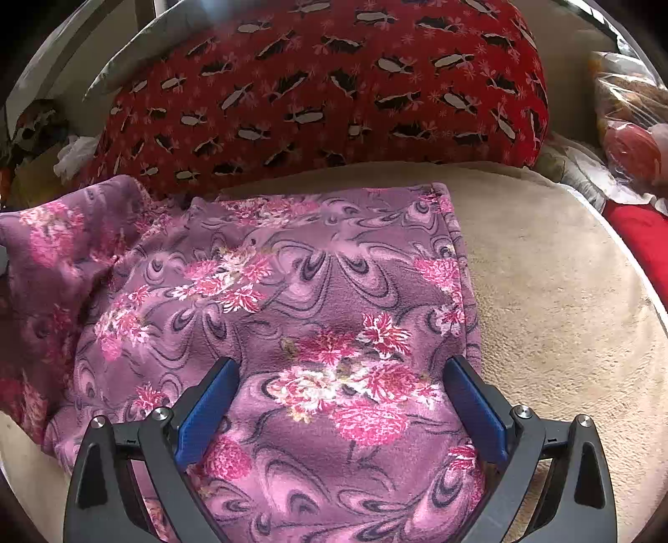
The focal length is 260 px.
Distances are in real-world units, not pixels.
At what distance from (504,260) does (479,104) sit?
0.26 m

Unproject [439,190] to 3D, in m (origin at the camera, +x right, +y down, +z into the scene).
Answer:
(0.078, -0.072, 0.180)

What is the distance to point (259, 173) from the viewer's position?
34.2cm

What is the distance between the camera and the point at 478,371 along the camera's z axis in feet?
0.32

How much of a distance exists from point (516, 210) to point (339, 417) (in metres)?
0.20

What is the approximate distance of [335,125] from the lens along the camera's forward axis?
0.29 metres

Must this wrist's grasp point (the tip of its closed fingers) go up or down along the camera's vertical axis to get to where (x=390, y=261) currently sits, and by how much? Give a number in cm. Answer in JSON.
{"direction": "up", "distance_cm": 4.7}

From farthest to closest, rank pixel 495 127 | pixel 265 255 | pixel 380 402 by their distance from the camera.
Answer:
pixel 495 127
pixel 265 255
pixel 380 402

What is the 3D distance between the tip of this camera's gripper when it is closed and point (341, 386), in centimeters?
2.9

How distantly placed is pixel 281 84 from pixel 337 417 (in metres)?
0.36

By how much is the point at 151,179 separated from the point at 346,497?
50.2 centimetres

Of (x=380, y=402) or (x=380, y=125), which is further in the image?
(x=380, y=125)

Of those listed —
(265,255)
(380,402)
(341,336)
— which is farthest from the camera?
(265,255)

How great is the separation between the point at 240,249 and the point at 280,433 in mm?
121

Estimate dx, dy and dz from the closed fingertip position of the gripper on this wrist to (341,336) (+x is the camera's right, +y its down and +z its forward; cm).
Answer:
(0.0, -1.2, -1.4)

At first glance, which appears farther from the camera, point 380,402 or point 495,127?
point 495,127

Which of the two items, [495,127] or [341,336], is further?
[495,127]

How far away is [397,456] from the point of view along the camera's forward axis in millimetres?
78

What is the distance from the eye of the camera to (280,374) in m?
0.11

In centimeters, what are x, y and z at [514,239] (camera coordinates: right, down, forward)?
(12.3, -3.0, 14.7)

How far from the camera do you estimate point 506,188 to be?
0.20 meters

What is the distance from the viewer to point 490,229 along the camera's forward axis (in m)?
0.16

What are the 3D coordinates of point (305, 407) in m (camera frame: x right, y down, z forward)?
(-0.013, 0.051, 0.095)

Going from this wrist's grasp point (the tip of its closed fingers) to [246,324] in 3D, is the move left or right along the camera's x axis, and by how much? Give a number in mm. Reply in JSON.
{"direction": "left", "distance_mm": 47}

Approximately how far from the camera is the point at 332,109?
0.28m

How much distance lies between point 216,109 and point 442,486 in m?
0.43

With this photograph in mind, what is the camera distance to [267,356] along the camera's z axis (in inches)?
4.42
